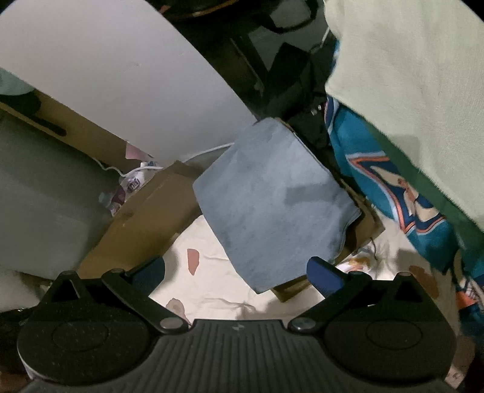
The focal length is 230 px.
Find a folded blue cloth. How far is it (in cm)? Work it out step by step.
Location: (272, 199)
Opposite edges: (222, 245), (327, 169)
Size in the image = sqrt((327 - 222)**2 + (245 - 169)**2) = 130 px
True size ~ 25.6 cm
Depth = focal length * true size / size in the image = 230 * 25.6 / 130 = 45.3 cm
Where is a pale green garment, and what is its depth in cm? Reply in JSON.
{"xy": [408, 76], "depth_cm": 11.9}
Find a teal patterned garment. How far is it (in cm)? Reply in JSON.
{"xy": [378, 169], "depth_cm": 28.1}
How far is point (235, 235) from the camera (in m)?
0.446
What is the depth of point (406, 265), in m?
0.368
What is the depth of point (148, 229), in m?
0.641
